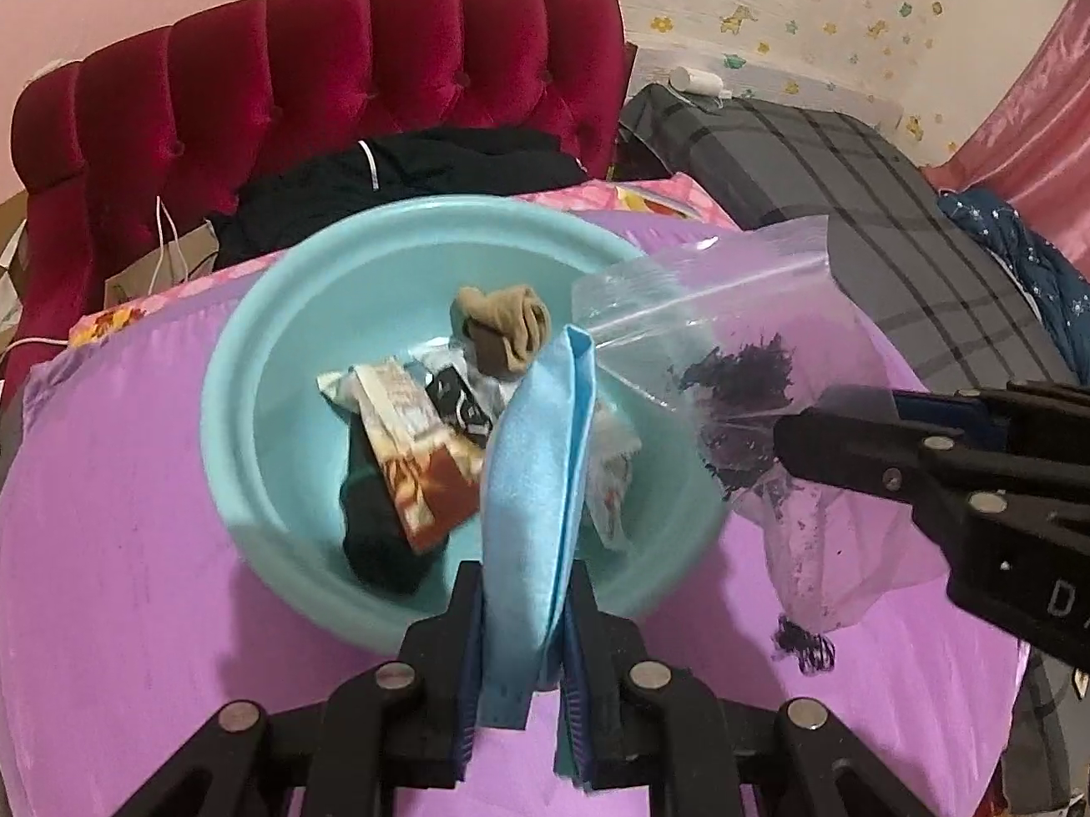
(1) For reaching the turquoise plastic basin at (x=251, y=370), does the crimson tufted headboard at (x=359, y=61) go up or down in the picture?
Solution: Down
(2) In this gripper camera view, is the folded light-blue cloth at (x=539, y=486) narrow enough to fit between fingers that open to 0.011 metres?
Solution: No
(3) to bring the crimson tufted headboard at (x=359, y=61) to the folded light-blue cloth at (x=539, y=486), closer to camera or farther from camera?
Solution: Closer
(4) Seen from the camera, does the tan rolled sock at (x=499, y=327) have to move closer or farther to get over to the folded light-blue cloth at (x=539, y=486)?
Solution: Closer
(5) Which way, left or right, should the folded light-blue cloth at (x=539, y=486) be dragged across the image to reach the crimson tufted headboard at (x=359, y=61)?
Solution: Left
